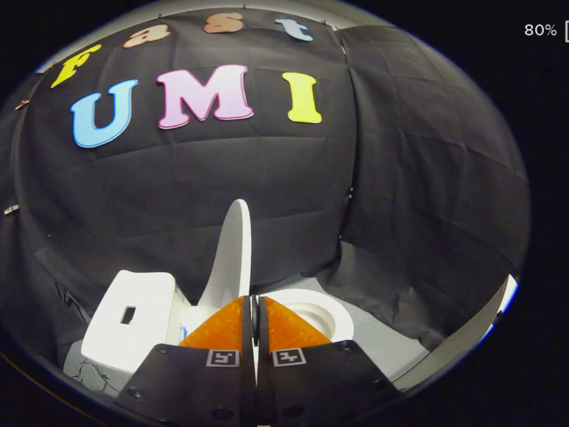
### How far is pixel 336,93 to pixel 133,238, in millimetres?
Around 1355 millimetres, point to point.

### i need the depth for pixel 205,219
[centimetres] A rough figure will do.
Roughly 80 centimetres.

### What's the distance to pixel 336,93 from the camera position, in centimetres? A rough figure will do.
82 centimetres or so.

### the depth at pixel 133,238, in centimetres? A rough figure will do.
I'd estimate 67 centimetres.

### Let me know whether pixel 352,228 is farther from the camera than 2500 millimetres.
no

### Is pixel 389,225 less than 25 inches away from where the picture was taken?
no

